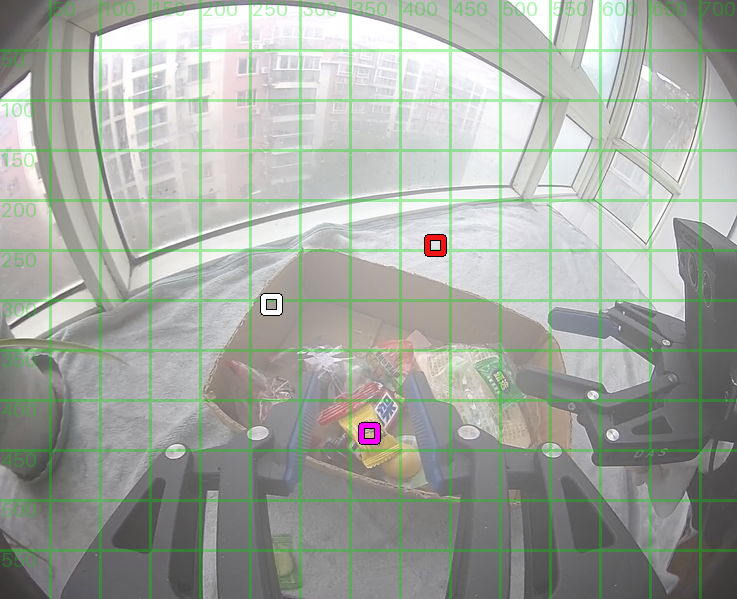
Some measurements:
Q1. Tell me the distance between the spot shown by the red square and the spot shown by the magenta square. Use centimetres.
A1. It comes to 30.3 cm.

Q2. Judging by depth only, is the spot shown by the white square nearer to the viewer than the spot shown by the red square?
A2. Yes.

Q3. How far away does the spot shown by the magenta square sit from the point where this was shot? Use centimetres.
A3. I'd estimate 17.5 cm.

